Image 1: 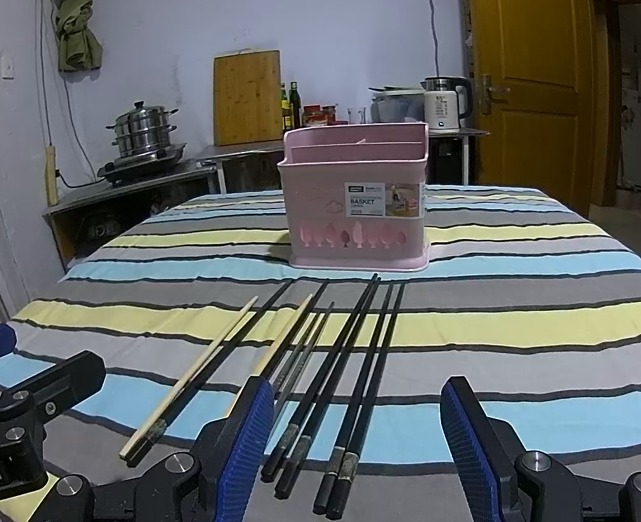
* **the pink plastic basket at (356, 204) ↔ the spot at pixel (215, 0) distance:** 6ft
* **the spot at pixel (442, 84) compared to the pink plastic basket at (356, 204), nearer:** the pink plastic basket at (356, 204)
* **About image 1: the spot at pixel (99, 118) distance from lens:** 5ft
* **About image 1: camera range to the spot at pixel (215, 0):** 5ft
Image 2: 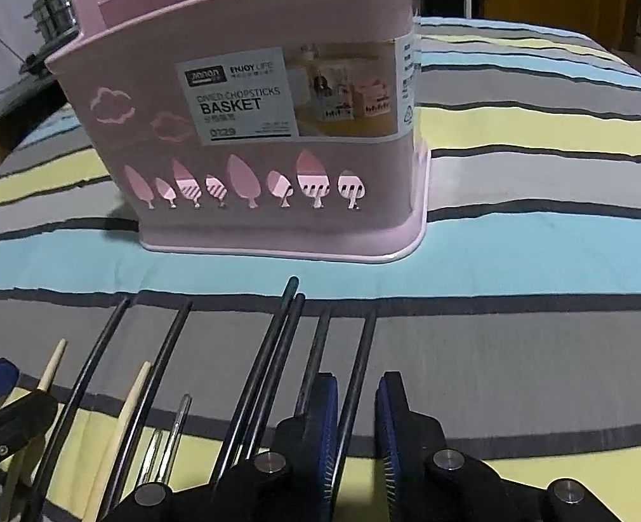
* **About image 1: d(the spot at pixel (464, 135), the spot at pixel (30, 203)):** 6ft
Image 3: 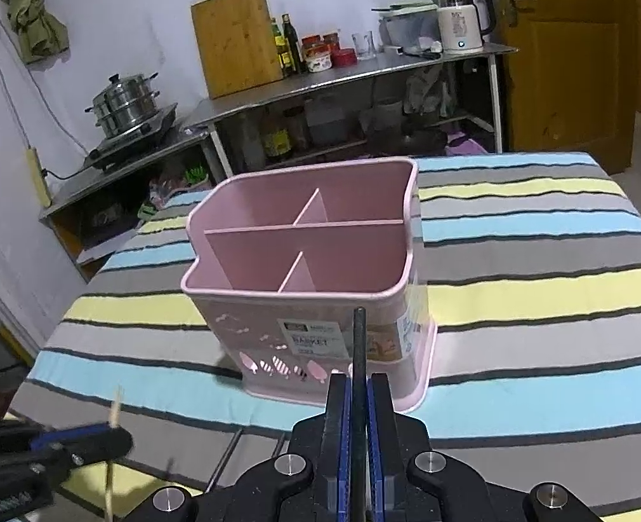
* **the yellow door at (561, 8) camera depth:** 4ft
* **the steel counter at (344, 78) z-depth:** 4ft
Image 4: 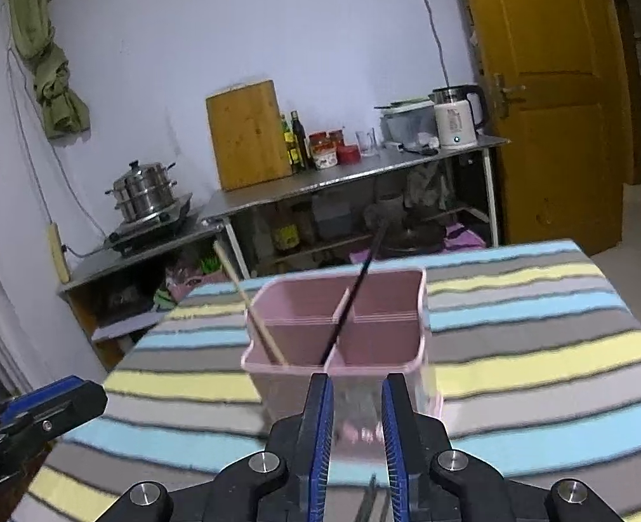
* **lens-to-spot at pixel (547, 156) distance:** 5ft
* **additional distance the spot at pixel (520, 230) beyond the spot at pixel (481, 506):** 5ft
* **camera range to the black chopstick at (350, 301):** 1ft
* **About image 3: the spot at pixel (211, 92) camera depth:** 5ft
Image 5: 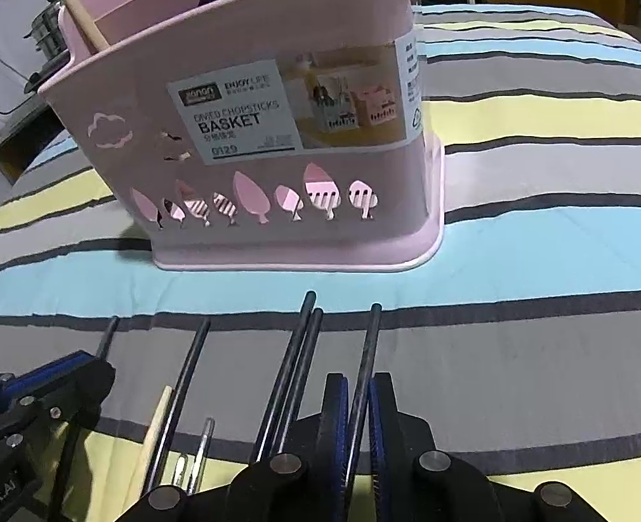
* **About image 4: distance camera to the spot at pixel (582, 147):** 5ft
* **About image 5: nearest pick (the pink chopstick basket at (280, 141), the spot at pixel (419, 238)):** the pink chopstick basket at (280, 141)
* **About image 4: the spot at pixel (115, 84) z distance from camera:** 5ft
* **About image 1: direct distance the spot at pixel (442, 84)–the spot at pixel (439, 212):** 4ft
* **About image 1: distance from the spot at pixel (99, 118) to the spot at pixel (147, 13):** 2ft
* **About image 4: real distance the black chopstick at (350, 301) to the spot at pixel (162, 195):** 4ft
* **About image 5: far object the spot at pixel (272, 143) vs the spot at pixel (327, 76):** the spot at pixel (272, 143)
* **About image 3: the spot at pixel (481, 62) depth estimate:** 4ft
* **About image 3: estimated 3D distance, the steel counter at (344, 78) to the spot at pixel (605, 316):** 4ft
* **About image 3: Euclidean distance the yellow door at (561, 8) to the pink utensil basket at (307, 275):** 5ft
